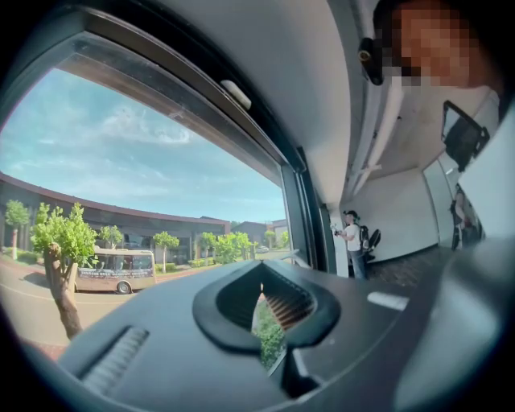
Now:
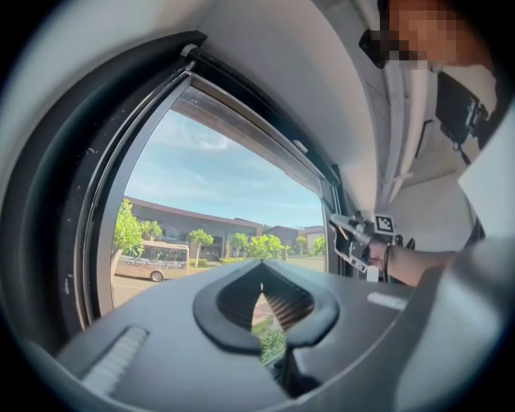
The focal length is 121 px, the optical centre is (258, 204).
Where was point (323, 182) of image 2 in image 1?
[284, 168]
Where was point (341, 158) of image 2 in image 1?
[307, 140]
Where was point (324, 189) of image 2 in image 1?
[286, 177]
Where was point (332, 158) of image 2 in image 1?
[297, 139]
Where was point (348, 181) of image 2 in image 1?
[315, 170]
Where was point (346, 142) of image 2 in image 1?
[314, 117]
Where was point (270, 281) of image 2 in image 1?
on the gripper
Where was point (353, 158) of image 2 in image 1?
[322, 141]
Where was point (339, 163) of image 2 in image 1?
[304, 146]
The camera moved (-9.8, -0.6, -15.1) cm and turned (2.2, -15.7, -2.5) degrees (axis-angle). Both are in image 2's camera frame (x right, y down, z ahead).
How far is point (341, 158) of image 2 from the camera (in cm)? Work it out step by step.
Same point in image 1: (307, 140)
Lens distortion: too large to triangulate
Depth by eye: about 57.5 cm
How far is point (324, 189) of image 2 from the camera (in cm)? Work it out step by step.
Same point in image 1: (286, 177)
Lens distortion: too large to triangulate
Depth by eye: about 64.1 cm
